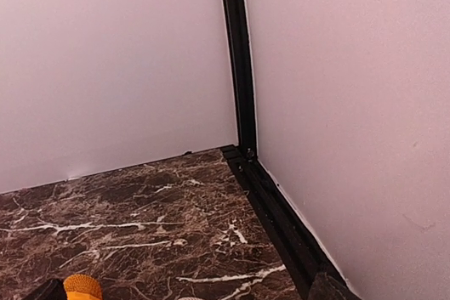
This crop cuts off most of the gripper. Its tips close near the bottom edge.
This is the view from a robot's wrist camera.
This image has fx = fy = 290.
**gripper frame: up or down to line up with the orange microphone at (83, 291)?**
down

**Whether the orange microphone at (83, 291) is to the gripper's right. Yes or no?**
no

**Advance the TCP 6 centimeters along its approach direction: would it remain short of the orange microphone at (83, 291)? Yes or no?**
yes

